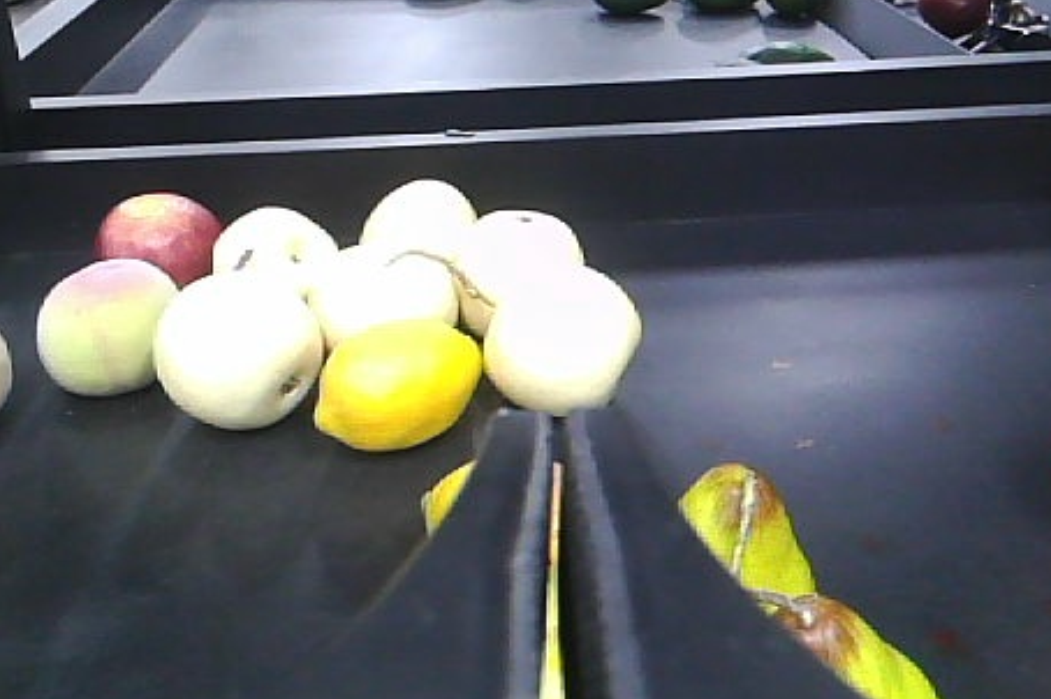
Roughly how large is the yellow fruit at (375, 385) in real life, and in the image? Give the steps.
Real size ≈ 8.0 cm
Endpoints: (320, 385), (475, 385)
Size in pixels = 475 − 320 = 155 px
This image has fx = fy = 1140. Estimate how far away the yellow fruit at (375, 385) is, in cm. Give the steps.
Depth = focal length × real size ÷ size in pixels = 1140 × 8.0 ÷ 155 = 58.8 cm
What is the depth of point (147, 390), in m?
0.665
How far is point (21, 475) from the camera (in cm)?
59.3
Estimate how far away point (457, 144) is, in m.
0.818
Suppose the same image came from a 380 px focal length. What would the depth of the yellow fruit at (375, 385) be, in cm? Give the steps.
Depth = focal length × real size ÷ size in pixels = 380 × 8.0 ÷ 155 = 19.6 cm
